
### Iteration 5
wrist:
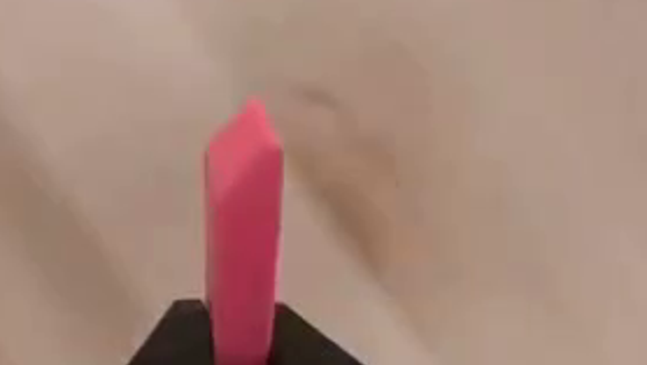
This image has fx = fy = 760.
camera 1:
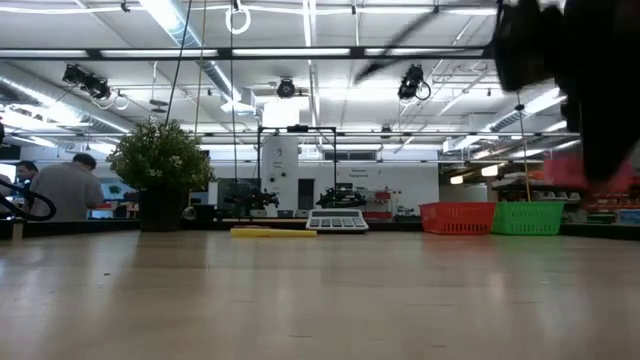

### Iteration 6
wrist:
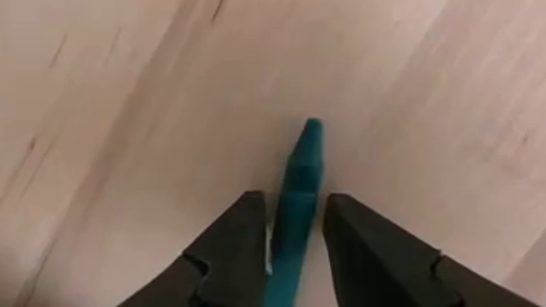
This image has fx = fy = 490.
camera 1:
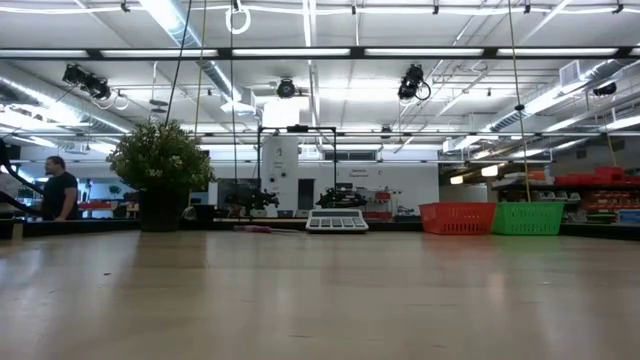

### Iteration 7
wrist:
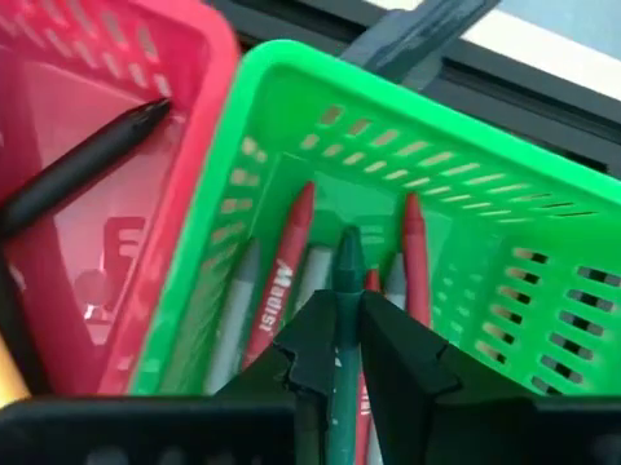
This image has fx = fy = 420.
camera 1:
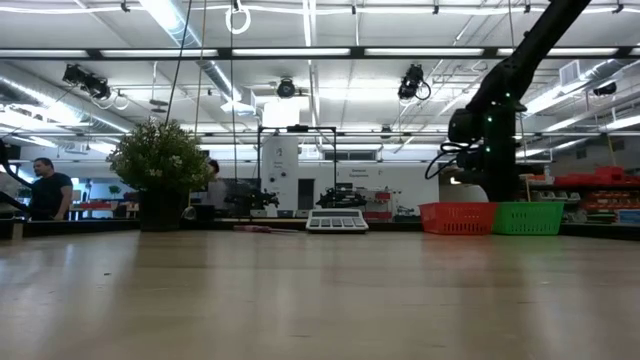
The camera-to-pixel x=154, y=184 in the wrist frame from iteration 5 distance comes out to 14.7cm.
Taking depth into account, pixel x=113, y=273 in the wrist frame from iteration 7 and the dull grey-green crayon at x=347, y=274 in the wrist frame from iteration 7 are 7.8cm apart.
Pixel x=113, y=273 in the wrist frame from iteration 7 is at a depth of 13.3cm.
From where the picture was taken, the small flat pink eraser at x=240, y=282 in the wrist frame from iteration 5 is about 8.6cm away.
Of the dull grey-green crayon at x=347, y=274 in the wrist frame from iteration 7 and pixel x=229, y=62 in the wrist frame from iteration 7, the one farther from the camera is the dull grey-green crayon at x=347, y=274 in the wrist frame from iteration 7.
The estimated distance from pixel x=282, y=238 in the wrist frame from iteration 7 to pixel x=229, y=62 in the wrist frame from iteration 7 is 6.5cm.
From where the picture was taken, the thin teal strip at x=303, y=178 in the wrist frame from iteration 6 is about 10.1cm away.
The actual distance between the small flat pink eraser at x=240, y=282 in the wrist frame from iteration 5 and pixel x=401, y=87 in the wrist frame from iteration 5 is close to 7.1cm.
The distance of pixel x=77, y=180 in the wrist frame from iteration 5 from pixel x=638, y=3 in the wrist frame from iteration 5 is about 10.7cm.
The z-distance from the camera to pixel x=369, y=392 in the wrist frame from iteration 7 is 9.6cm.
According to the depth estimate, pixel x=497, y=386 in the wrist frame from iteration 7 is 6.0cm from the camera.
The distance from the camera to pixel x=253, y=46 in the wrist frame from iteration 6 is 9.8cm.
